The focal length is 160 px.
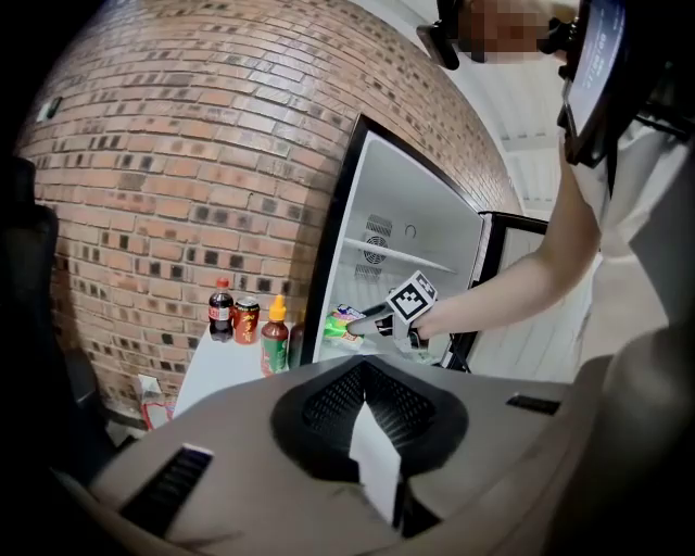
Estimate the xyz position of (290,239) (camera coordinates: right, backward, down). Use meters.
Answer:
(-0.234, -0.572, -0.144)

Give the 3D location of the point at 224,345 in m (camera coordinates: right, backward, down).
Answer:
(-0.342, -0.348, 0.178)

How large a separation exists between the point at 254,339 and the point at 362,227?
1.525 ft

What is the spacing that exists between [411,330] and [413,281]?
101 millimetres

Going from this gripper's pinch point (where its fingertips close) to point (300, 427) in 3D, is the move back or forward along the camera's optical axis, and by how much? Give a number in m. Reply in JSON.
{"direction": "back", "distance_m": 0.067}

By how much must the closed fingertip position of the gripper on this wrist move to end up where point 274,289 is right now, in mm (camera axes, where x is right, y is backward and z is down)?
(-302, -458, -13)

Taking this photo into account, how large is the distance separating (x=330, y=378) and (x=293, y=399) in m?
0.02

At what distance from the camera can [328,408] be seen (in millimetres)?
67

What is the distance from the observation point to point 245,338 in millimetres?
386

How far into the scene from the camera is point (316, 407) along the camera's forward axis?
0.199 ft

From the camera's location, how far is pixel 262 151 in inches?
19.81

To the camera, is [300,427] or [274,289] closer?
[300,427]

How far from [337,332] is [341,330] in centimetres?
1.2

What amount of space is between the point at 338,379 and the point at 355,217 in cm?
47.7

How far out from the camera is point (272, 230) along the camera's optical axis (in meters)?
0.53

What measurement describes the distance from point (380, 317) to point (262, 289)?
0.44m

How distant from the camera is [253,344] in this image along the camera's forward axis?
40.0 cm

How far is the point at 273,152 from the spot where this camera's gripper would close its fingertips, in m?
0.78

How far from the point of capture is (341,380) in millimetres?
79

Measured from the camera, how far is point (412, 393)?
0.203 feet

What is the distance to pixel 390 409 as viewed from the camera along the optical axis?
75 millimetres

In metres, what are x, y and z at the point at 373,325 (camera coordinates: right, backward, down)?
(0.041, -0.345, 0.101)
